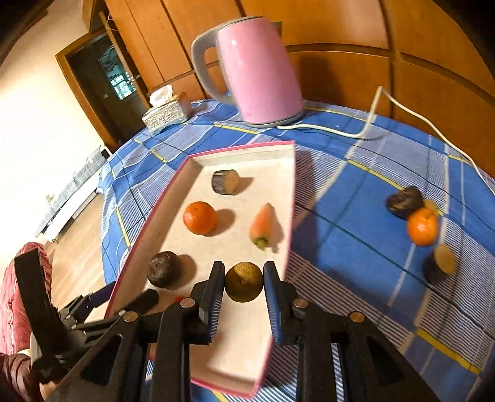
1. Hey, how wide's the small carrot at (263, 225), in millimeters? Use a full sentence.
The small carrot at (263, 225) is roughly 23 millimeters across.
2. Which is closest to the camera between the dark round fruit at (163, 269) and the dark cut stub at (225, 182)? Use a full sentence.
Out of the dark round fruit at (163, 269) and the dark cut stub at (225, 182), closest to the camera is the dark round fruit.
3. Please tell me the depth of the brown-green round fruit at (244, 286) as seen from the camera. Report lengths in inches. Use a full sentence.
The brown-green round fruit at (244, 286) sits 4.1 inches from the camera.
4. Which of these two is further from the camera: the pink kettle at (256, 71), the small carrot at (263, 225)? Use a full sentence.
Of the pink kettle at (256, 71) and the small carrot at (263, 225), the more distant from the viewpoint is the pink kettle.
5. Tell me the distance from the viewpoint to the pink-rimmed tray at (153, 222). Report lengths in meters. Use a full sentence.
The depth of the pink-rimmed tray at (153, 222) is 0.248 meters.
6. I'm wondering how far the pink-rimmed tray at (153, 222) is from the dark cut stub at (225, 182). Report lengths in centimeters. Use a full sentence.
The dark cut stub at (225, 182) and the pink-rimmed tray at (153, 222) are 11.6 centimeters apart.
